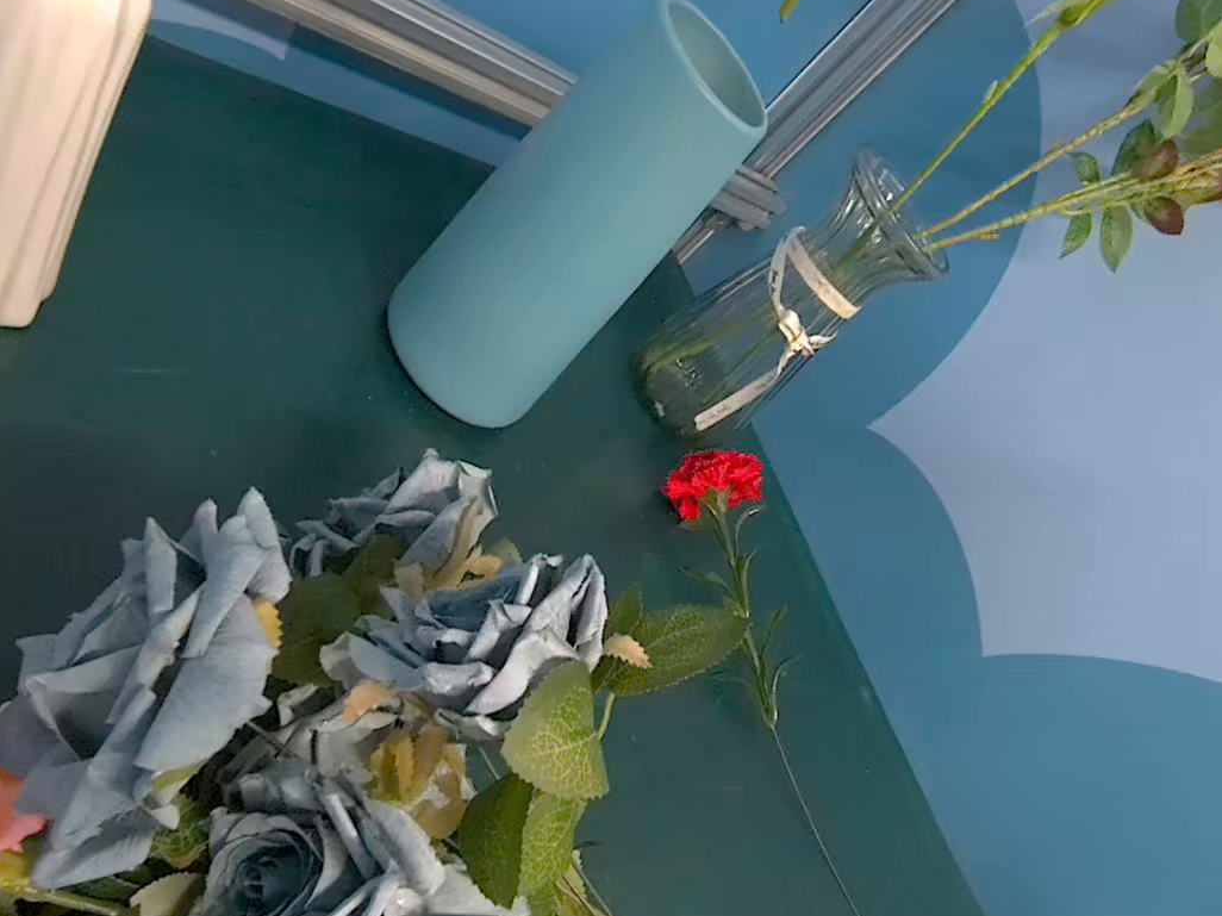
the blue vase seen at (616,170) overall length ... 21.5 centimeters
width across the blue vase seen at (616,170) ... 8.0 centimeters
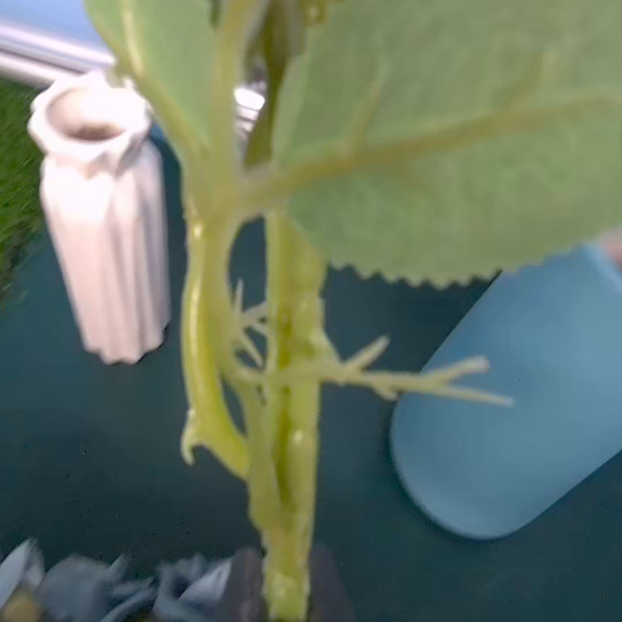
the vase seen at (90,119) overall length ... 16.4 centimeters
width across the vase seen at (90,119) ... 5.9 centimeters
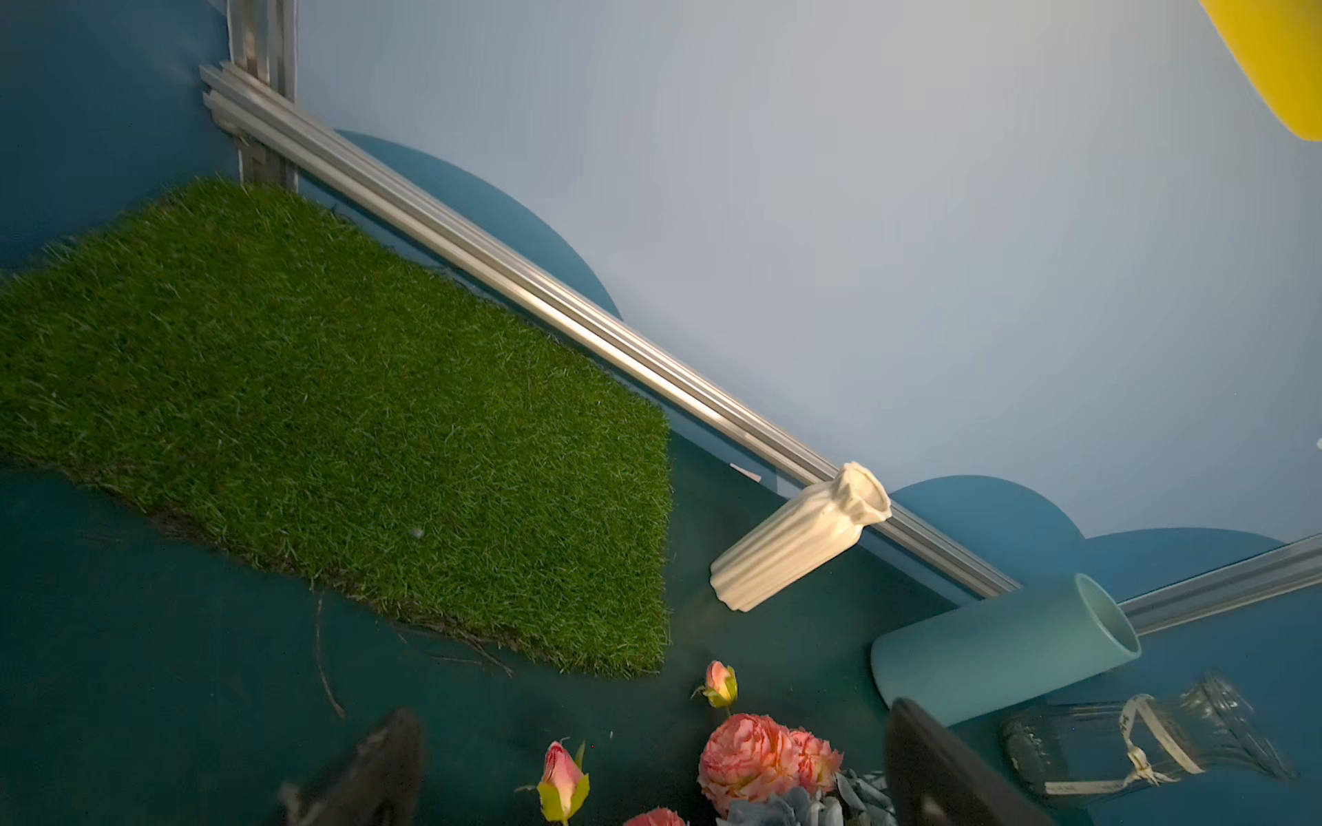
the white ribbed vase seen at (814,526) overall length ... 17.3 centimeters
